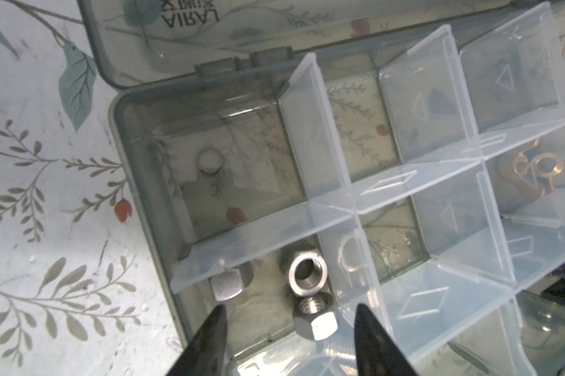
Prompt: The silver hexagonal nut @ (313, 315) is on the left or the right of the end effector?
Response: right

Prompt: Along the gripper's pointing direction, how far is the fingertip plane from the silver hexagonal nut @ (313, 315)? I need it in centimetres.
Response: 2.6

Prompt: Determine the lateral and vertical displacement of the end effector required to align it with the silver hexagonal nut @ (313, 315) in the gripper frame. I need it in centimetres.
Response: right: 1.3, down: 3.4

